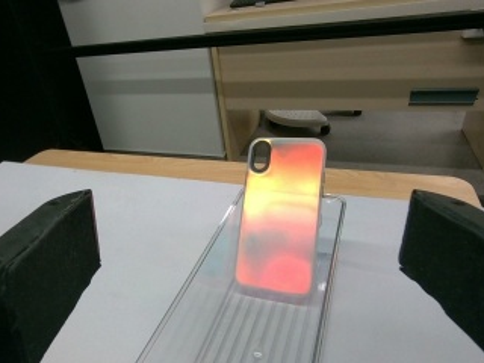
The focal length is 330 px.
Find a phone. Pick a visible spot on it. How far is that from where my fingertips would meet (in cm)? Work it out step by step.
Where the fingertips would meet: pixel (244, 199), depth ≈ 11.2 cm
Phone: pixel (286, 161), depth ≈ 31.2 cm
Forward = object depth - fingertip depth = 31.2 - 11.2 = 20.0 cm
Right of the fingertips ≈ 5.6 cm
Down from the fingertips ≈ -2.5 cm
Distance = √(forward² + right² + down²) = √(20.0² + 5.6² + (-2.5)²) = 20.9 cm
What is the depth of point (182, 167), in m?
0.582
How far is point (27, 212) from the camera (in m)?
0.488
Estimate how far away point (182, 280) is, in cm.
33.5
